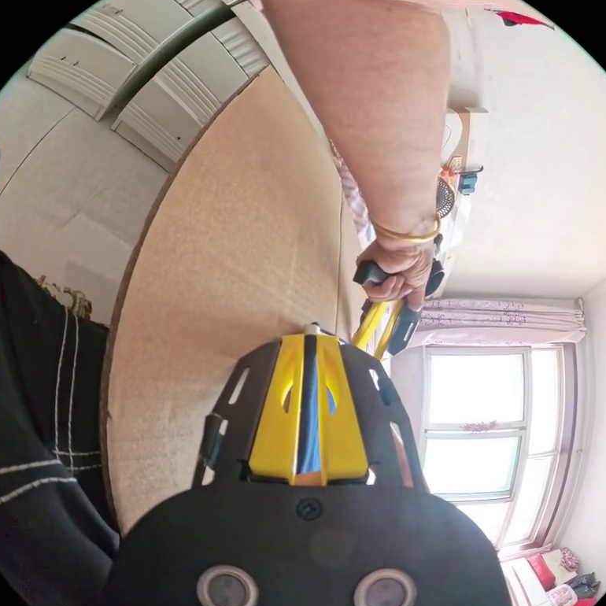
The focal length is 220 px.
[request] Which one is deeper in the image, point (171, 441) or point (171, 191)?
A. point (171, 191)
B. point (171, 441)
[reply] A
[request] depth of point (482, 365)
A. 9.962 metres
B. 15.955 metres
C. 6.220 metres
D. 3.884 metres
[reply] D
[request] I need the actual distance from point (171, 441) to point (153, 237), not the on-screen one.
A. 0.231 metres
B. 0.163 metres
[reply] A
[request] Any idea how far point (171, 191) is from point (463, 388)?
A. 3.239 metres
B. 5.599 metres
[reply] B
